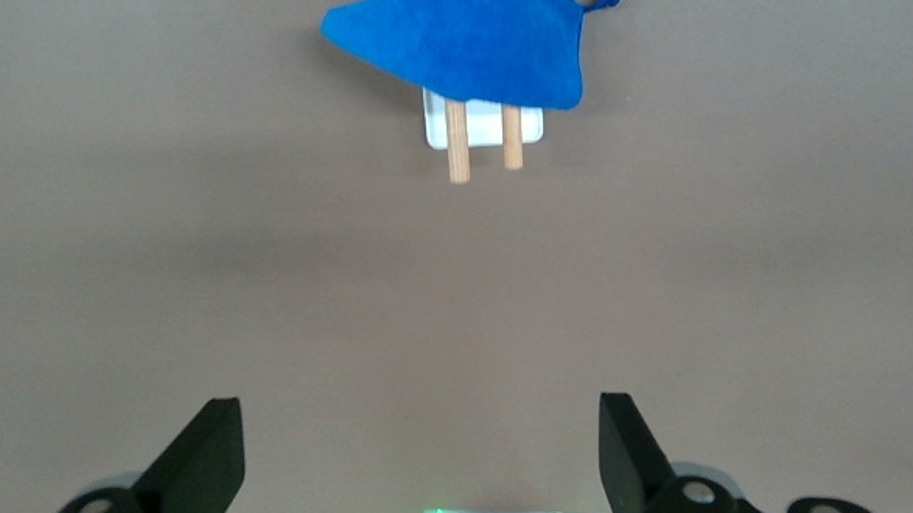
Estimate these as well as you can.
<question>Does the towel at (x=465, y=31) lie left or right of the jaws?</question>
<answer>right</answer>
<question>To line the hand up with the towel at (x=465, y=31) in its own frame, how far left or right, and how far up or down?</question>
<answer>0.5 inches right / 5.4 inches up</answer>
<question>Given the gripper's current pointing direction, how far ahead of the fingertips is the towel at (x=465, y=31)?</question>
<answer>9.3 inches</answer>
